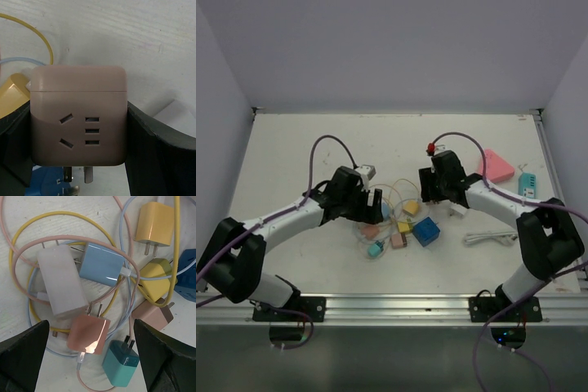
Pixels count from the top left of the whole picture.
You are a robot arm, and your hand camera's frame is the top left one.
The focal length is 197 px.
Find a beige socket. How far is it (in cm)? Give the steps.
Pixel: (78, 101)
Edges: (78, 66), (78, 165)
Apparent span = 165 - 66 = 99 px
Actual span: about 5.6 cm
Distance from the camera = focal length * actual span / apparent span = 197 * 5.6 / 99 = 11.1 cm
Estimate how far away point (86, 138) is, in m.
0.108
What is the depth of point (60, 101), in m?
0.108
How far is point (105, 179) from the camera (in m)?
0.218
